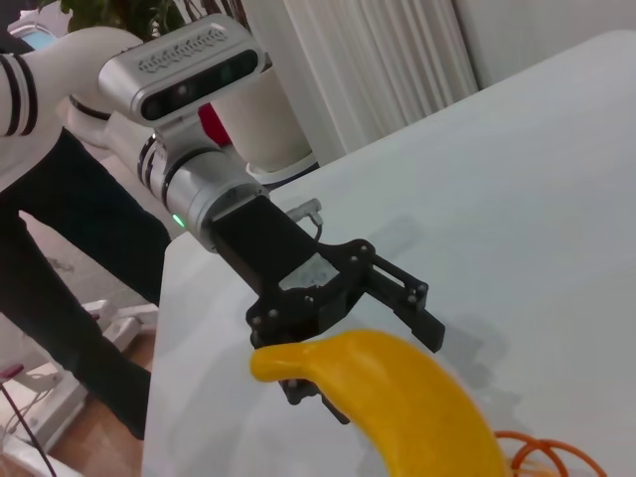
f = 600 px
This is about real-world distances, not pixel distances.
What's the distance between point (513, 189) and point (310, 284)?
Approximately 255 millimeters
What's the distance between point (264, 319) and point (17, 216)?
Approximately 1069 millimeters
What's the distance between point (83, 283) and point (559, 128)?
Approximately 2249 millimeters
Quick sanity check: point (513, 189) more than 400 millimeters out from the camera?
Yes
